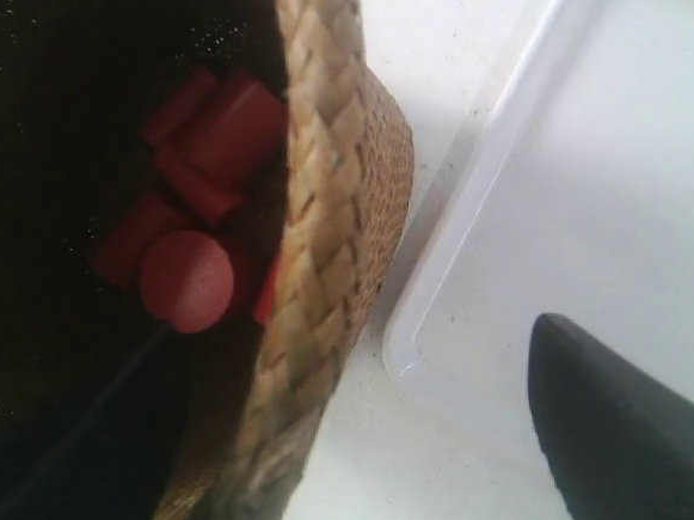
To aim the arm at the brown braided-straw basket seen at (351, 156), jog it 0.1 centimetres right and 5.1 centimetres up.
